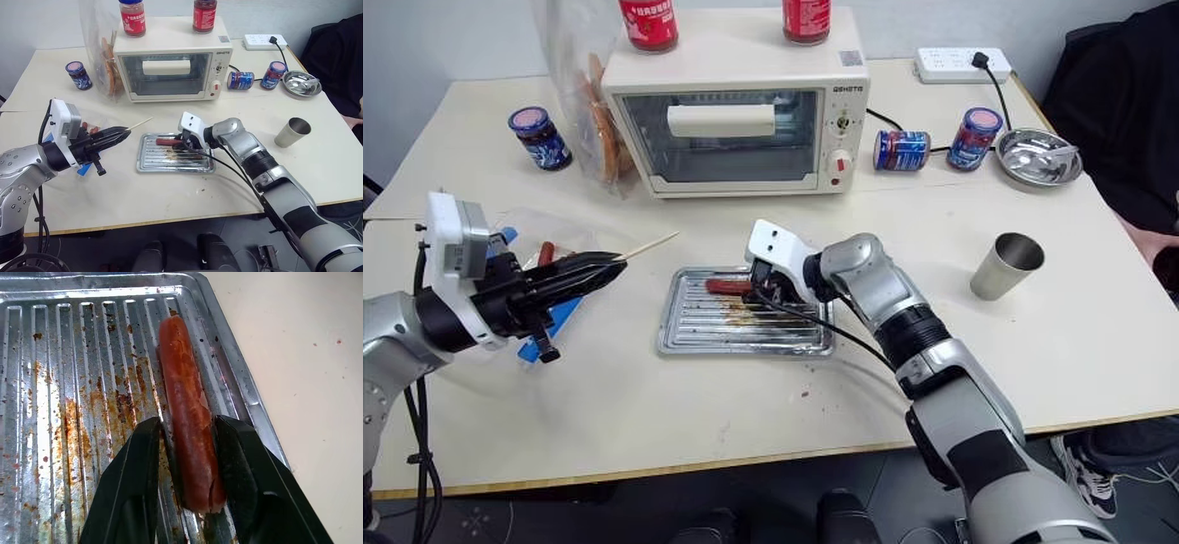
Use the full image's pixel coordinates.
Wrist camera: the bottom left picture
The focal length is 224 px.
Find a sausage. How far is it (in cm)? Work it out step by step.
Location: (187, 441)
Endpoints: (171, 418), (210, 411)
Span in pixels = √((210 - 171)² + (418 - 411)²) = 40 px
Physical span ≈ 1.6 cm
Depth = focal length × physical span / span in pixels = 224 × 1.6 / 40 = 9.0 cm
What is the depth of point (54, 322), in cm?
12.7
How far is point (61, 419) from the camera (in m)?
0.105
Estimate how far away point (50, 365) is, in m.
0.116
